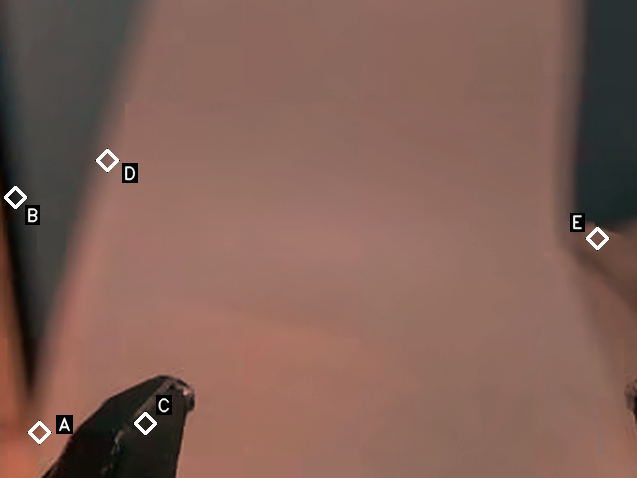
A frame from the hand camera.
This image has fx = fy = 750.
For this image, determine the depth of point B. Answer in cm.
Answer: Approximately 76 cm.
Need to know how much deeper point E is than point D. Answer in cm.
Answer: Approximately 17 cm.
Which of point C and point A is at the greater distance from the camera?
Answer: Point A.
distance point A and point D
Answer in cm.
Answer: Approximately 23 cm.
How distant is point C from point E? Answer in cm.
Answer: Approximately 77 cm.
